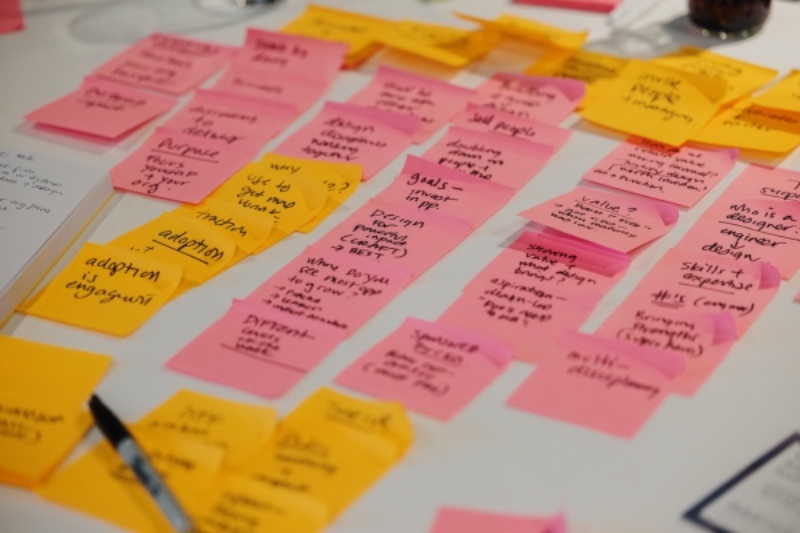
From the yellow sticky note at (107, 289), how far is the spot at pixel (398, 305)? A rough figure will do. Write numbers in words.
Nineteen centimetres.

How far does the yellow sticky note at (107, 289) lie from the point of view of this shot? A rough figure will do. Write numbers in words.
Ninety-one centimetres.

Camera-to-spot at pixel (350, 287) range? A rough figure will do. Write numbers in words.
Ninety centimetres.

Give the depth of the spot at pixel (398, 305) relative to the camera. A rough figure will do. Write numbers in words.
Eighty-eight centimetres.

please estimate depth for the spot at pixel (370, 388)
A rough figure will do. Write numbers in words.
Eighty-two centimetres.

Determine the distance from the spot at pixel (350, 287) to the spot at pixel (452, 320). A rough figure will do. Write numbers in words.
Seven centimetres.

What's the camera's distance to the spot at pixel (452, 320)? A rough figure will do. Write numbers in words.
Eighty-seven centimetres.

